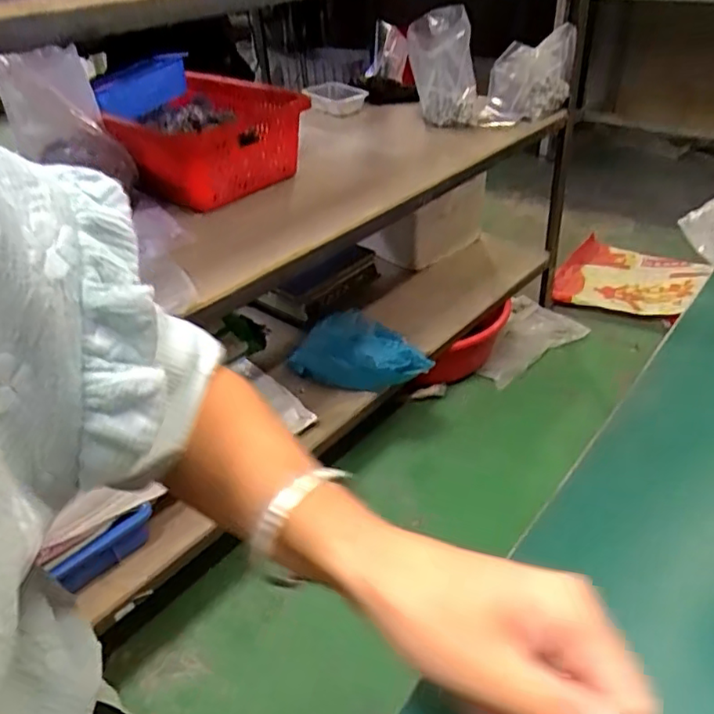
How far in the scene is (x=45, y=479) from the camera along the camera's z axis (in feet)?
0.848

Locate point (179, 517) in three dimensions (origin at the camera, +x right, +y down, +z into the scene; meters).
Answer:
(-0.298, 0.271, 1.029)

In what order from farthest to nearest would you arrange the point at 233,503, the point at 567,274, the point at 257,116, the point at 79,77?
the point at 567,274, the point at 257,116, the point at 79,77, the point at 233,503

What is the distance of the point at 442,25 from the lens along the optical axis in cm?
142.1

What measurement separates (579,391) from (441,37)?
0.856 metres

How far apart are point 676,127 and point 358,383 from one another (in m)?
1.704

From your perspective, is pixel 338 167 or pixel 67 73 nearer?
pixel 67 73

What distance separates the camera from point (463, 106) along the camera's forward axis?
140.7 cm

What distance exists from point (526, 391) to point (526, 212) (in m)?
0.900

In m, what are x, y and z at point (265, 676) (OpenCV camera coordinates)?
(-0.150, 0.526, 1.006)

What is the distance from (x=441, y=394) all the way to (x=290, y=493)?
4.068ft

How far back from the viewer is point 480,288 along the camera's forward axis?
1.511 m

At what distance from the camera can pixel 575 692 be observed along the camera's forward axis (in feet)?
0.652

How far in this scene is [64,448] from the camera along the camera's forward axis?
0.255 meters

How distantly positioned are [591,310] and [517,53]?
2.314ft

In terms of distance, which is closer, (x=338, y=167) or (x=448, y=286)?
(x=338, y=167)

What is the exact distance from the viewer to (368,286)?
64.81 inches

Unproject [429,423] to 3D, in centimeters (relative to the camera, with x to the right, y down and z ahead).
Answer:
(17.3, 15.8, 145.9)

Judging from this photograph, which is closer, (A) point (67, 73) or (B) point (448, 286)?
(A) point (67, 73)

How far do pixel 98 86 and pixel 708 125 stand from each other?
198.2 cm

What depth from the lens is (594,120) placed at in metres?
2.388

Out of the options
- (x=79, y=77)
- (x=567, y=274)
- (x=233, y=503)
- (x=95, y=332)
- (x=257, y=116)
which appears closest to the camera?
(x=95, y=332)

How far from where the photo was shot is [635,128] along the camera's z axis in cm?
226.1
